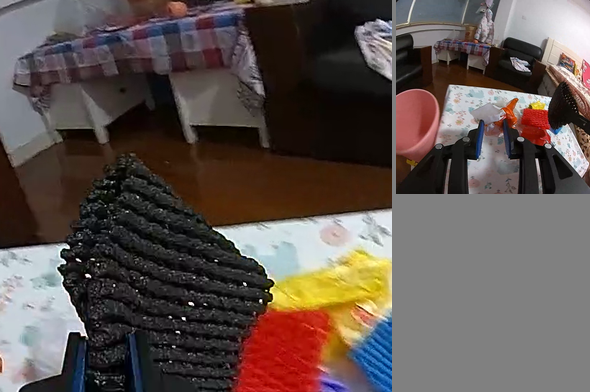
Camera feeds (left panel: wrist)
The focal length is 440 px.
Question: For the spot at pixel 110,54 and the spot at pixel 156,307, how much farther from the camera is the first? Use a full sentence.
Answer: How much farther the spot at pixel 110,54 is than the spot at pixel 156,307 from the camera: 168 cm.

Question: Any idea how far the spot at pixel 110,54 is from the spot at pixel 313,150? Use a full sentence.
Answer: Measured point to point, the spot at pixel 110,54 and the spot at pixel 313,150 are 93 cm apart.

Question: Can you tell me which is farther away, the spot at pixel 13,311 or the spot at pixel 94,110? Use a full sentence.
Answer: Out of the spot at pixel 13,311 and the spot at pixel 94,110, the one further from the camera is the spot at pixel 94,110.

Question: Find the distance between the spot at pixel 162,72 and the camera. Use a full sentence.
Answer: Relative to the camera, the spot at pixel 162,72 sits at a depth of 172 cm.

Question: How far is the spot at pixel 384,289 from me, looking through this camera? Use a full sentence.
Answer: The distance from the camera to the spot at pixel 384,289 is 28 cm.

